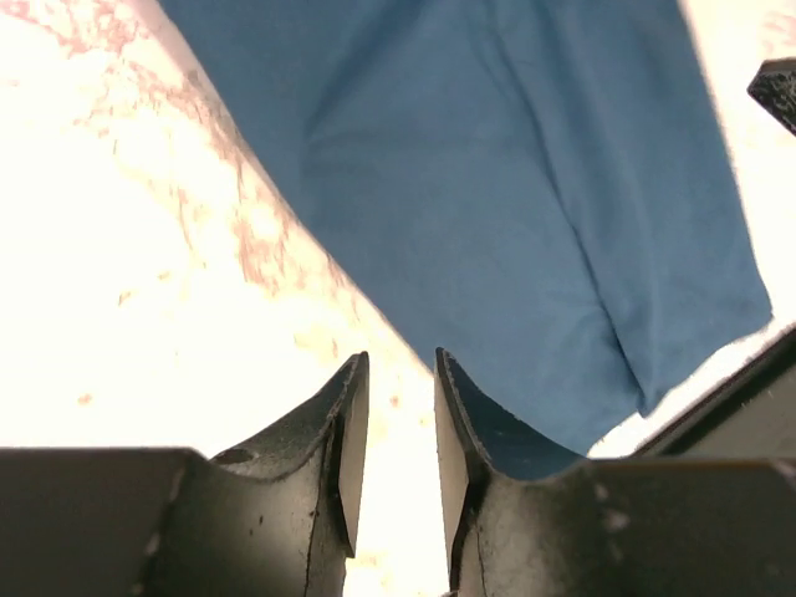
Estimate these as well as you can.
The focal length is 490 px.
my fingertips and the blue fabric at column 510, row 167, less than 20 cm apart? (yes/no)

Yes

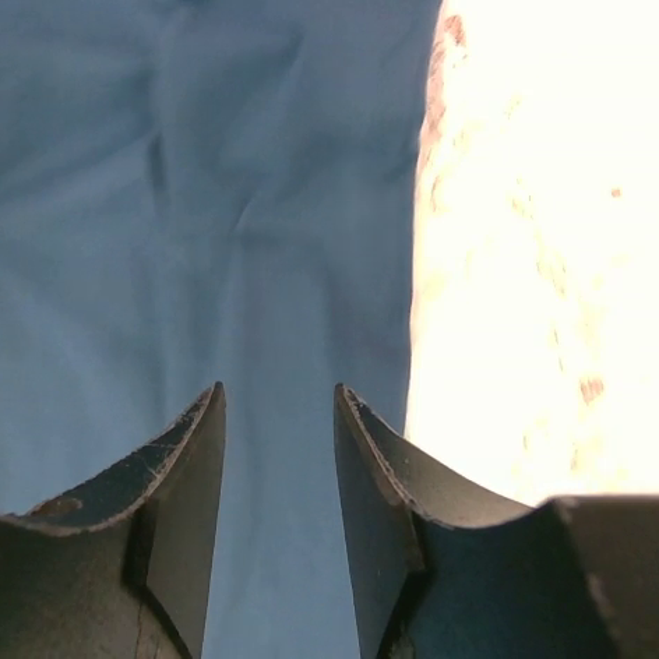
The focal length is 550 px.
my fingertips and the blue fabric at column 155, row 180, less than 20 cm apart? (yes/no)

Yes

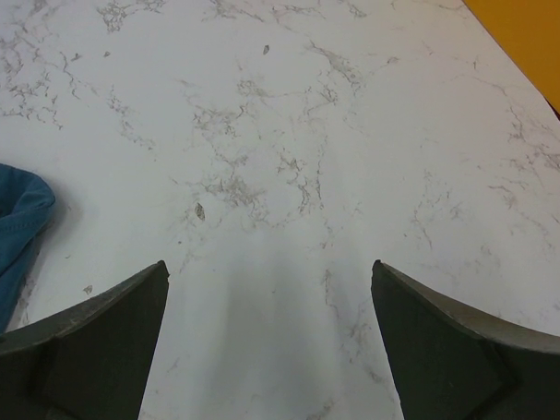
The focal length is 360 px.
my fingertips and the blue cloth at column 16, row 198, less than 8 cm apart? (yes/no)

No

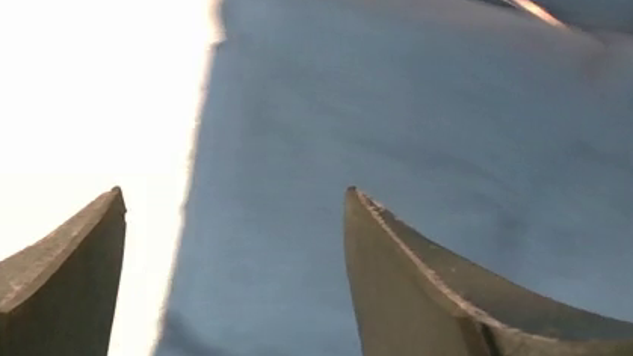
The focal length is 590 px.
my fingertips and the blue fabric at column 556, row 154, less than 10 cm apart? (yes/no)

No

